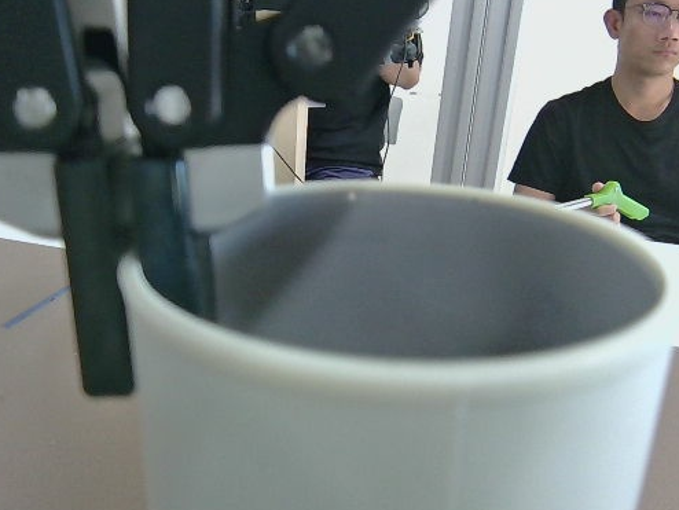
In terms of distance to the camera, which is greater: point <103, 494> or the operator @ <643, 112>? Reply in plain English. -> Depth comparison of point <103, 494> and the operator @ <643, 112>: the farther is the operator @ <643, 112>.
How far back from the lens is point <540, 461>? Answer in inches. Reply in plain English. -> The range from the camera to point <540, 461> is 3.3 in.
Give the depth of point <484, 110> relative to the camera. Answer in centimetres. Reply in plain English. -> Relative to the camera, point <484, 110> sits at a depth of 58.1 cm.
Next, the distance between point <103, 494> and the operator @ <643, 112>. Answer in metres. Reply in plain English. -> In the real scene, point <103, 494> and the operator @ <643, 112> are separated by 1.420 m, point to point.
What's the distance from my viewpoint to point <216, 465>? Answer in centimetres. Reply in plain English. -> Relative to the camera, point <216, 465> sits at a depth of 8.9 cm.
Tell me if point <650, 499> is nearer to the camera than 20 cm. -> no
